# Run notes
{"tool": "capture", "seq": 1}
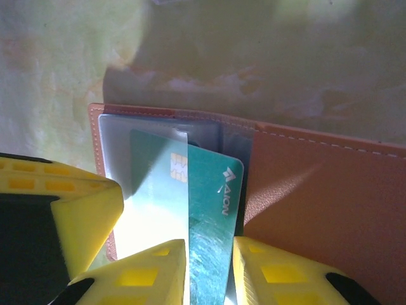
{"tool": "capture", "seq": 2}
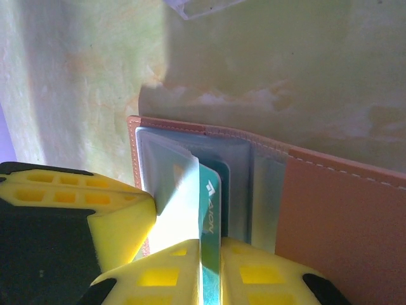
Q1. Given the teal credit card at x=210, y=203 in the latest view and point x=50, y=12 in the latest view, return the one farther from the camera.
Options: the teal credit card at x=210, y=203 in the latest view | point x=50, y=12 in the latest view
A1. point x=50, y=12 in the latest view

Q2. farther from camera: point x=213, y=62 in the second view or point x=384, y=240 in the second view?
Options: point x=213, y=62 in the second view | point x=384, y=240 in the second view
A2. point x=213, y=62 in the second view

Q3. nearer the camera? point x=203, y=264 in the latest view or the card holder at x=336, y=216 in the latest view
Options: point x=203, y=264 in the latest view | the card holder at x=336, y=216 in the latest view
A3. the card holder at x=336, y=216 in the latest view

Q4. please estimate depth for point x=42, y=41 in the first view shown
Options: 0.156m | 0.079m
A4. 0.156m

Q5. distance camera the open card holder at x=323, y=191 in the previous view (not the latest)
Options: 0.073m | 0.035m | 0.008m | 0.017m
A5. 0.073m

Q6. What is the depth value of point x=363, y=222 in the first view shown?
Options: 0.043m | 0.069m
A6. 0.069m

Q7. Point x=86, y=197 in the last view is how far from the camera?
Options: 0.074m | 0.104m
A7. 0.104m

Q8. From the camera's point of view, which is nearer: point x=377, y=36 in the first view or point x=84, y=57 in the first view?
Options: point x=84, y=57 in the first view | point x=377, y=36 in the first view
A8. point x=377, y=36 in the first view

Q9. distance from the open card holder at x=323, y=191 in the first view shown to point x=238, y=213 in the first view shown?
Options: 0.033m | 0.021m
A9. 0.033m

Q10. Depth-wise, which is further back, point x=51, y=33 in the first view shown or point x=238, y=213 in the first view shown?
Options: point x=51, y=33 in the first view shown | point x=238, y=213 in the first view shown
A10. point x=51, y=33 in the first view shown

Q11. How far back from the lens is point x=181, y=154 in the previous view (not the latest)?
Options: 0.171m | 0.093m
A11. 0.093m

